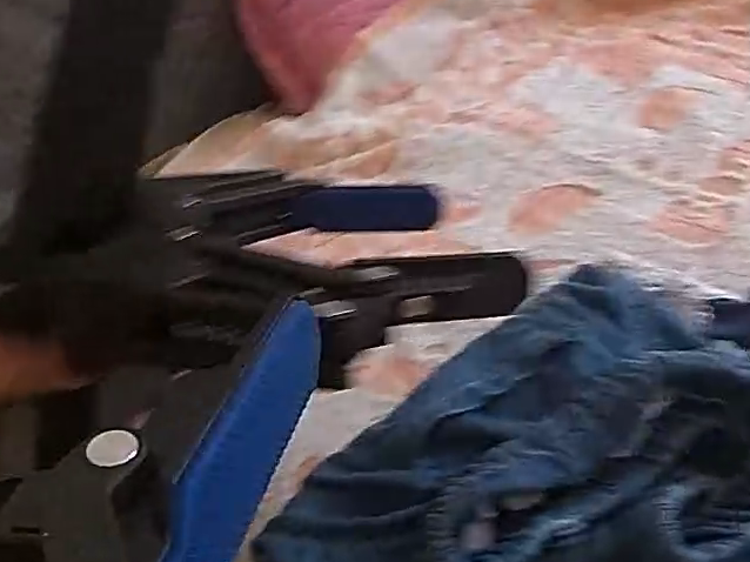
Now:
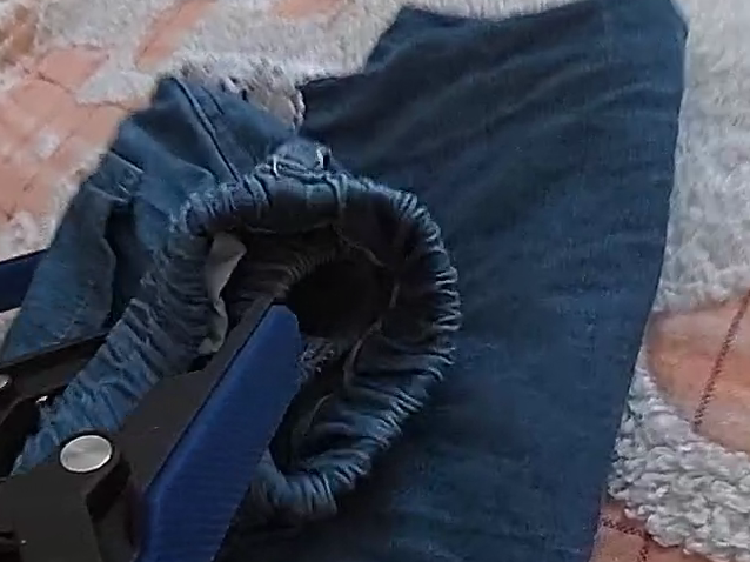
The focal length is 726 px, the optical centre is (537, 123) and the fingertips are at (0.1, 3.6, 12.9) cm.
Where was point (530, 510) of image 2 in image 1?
out of view
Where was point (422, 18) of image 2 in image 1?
out of view
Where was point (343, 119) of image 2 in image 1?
[744, 337]
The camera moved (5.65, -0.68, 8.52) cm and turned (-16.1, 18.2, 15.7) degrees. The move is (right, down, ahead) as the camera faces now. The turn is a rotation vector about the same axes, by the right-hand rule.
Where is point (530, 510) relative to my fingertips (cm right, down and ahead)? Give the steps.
Match in image 1: out of view, so can't triangulate
Estimated depth ≈ 13.0 cm
Right of the camera ≈ -0.1 cm
Down from the camera ≈ 7.7 cm
From the fingertips = (right, down, depth) - fingertips = (-0.1, 7.7, 13.0) - (0.1, 3.6, 12.9) = (-0.2, 4.1, 0.1) cm
Between the fingers? no
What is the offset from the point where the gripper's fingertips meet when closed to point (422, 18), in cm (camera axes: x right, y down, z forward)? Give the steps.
Match in image 1: out of view, so can't triangulate
Estimated depth ≈ 23.1 cm
Right of the camera = (x - centre x) * depth / focal length = (422 - 537) * 23.1 / 726 = -3.7 cm
Down from the camera = (y - centre y) * depth / focal length = (18 - 123) * 23.1 / 726 = -3.3 cm
From the fingertips = (right, down, depth) - fingertips = (-3.7, -3.3, 23.1) - (0.1, 3.6, 12.9) = (-3.8, -6.9, 10.2) cm
Between the fingers? no
